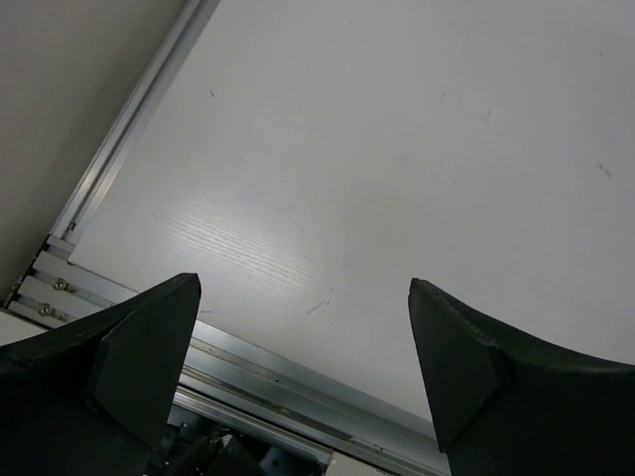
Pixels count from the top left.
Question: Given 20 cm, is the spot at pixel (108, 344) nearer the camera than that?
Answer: yes

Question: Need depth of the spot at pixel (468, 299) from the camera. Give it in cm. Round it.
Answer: roughly 46 cm

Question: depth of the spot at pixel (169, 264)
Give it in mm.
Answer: roughly 420 mm

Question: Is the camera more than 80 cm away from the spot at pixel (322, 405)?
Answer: no

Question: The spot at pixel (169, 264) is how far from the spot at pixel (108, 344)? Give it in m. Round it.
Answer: roughly 0.35 m

